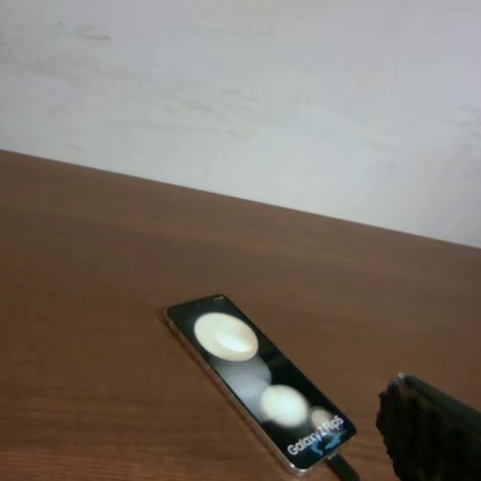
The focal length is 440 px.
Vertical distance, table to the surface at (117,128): 62 millimetres.
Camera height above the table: 246 millimetres.
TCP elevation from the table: 171 millimetres.
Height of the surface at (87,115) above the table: 71 millimetres.
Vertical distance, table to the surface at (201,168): 32 millimetres.
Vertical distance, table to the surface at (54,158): 0 millimetres.
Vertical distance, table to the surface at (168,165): 26 millimetres.
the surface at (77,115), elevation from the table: 68 millimetres.
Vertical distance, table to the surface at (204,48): 186 millimetres.
